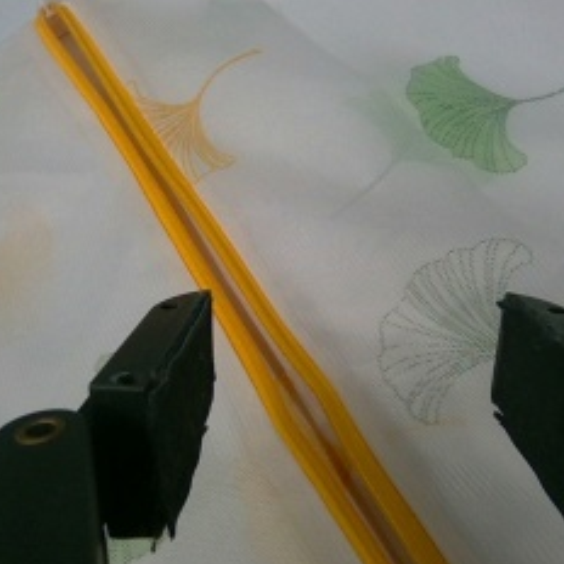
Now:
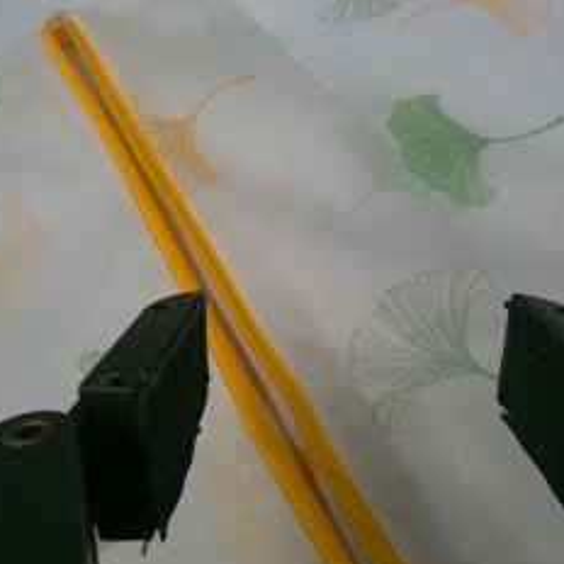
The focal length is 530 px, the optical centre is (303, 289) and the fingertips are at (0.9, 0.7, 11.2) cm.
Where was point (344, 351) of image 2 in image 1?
[373, 339]
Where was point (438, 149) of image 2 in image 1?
[461, 115]
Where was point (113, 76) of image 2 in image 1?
[111, 63]
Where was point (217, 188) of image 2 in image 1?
[227, 173]
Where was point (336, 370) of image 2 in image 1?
[366, 360]
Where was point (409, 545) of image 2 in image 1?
[456, 544]
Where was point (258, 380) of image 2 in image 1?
[284, 374]
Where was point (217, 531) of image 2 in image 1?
[251, 535]
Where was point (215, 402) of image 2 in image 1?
[239, 400]
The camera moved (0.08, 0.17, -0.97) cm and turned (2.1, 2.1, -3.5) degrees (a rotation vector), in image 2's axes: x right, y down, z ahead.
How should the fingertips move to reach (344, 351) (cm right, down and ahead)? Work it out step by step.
In image 1: (373, 339)
Lens distortion: small
Corrected for the turn = (373, 339) rotated by (-2.1, -2.1, 3.5) degrees = (350, 362)
Disparity in y = 362 - 351 = 11 px
Pixels from centre = 362 - 289 = 73 px
Depth = (focal length × move down - pixels from centre × move ahead) / disparity = (530 × 0.17 - 73 × (-0.97)) / 11 = (90.1 - (-70.81)) / 11 = 160.91 / 11 = 14.6 cm
Right of the camera = (x - centre x) × depth / focal length = (344 - 303) × 14.6 / 530 = 1.1 cm
Down from the camera = (y - centre y) × depth / focal length = (351 - 289) × 14.6 / 530 = 1.7 cm
From the fingertips = (right, down, depth) - fingertips = (1.1, 1.7, 14.6) - (0.9, 0.7, 11.2) = (0.2, 1.0, 3.4) cm
Between the fingers? no
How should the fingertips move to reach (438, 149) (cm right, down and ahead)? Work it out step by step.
In image 1: (461, 115)
Lens distortion: small
Corrected for the turn = (461, 115) rotated by (-2.1, -2.1, 3.5) degrees = (448, 147)
Disparity in x = 448 - 438 = 10 px
Pixels from centre = 448 - 303 = 145 px
Depth = (focal length × move right - pixels from centre × move ahead) / disparity = (530 × 0.08 - 145 × (-0.97)) / 10 = (42.4 - (-140.65)) / 10 = 183.05 / 10 = 18.3 cm
Right of the camera = (x - centre x) × depth / focal length = (438 - 303) × 18.3 / 530 = 4.7 cm
Down from the camera = (y - centre y) × depth / focal length = (149 - 289) × 18.3 / 530 = -4.8 cm
From the fingertips = (right, down, depth) - fingertips = (4.7, -4.8, 18.3) - (0.9, 0.7, 11.2) = (3.8, -5.5, 7.1) cm
Between the fingers? no
